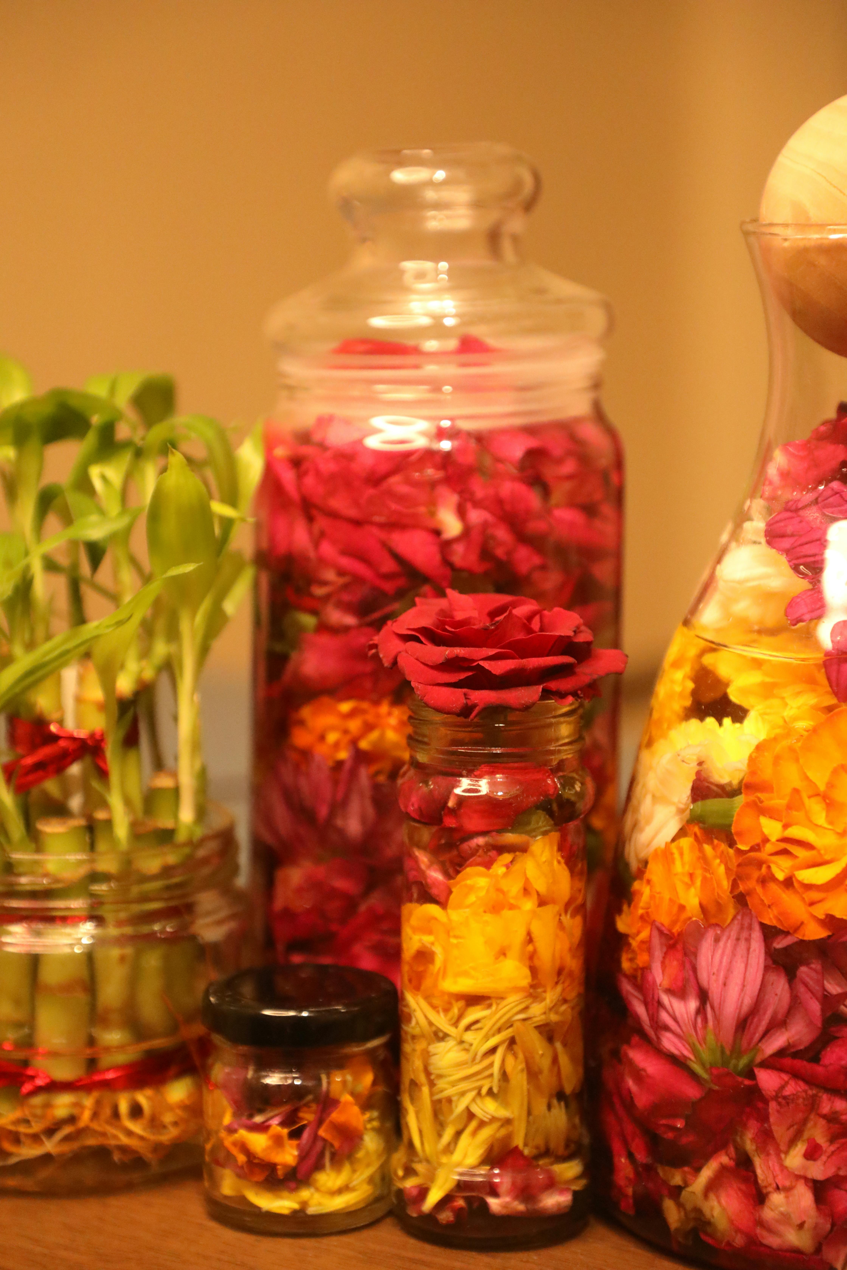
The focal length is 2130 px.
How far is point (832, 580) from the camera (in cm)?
48.4
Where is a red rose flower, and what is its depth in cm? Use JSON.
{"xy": [493, 653], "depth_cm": 48.4}
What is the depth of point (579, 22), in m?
0.69
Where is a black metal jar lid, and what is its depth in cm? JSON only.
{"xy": [302, 1006], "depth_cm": 51.4}
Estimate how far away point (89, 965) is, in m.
0.53
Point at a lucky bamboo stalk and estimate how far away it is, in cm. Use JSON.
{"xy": [64, 964], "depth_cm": 53.1}
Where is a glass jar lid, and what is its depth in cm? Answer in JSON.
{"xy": [440, 300], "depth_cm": 58.1}
